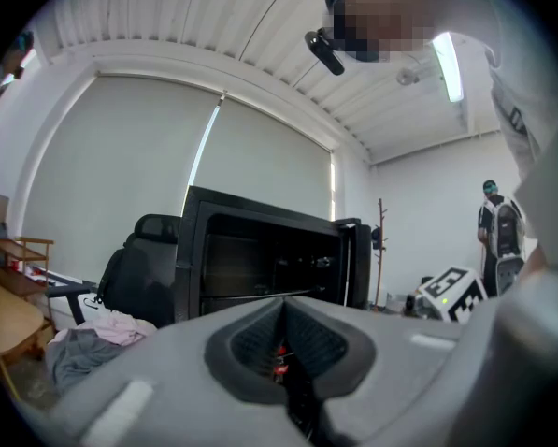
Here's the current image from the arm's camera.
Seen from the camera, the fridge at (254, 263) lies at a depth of 0.52 m.
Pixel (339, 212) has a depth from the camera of 1.82 m.
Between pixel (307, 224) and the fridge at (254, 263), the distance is 0.31 m.
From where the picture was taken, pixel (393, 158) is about 2.08 m away.
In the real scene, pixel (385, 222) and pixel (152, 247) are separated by 3.01 m, point to point.
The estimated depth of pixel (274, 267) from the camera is 0.56 m.
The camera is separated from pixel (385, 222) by 2.15 m.
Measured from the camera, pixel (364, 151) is 2.14 m away.
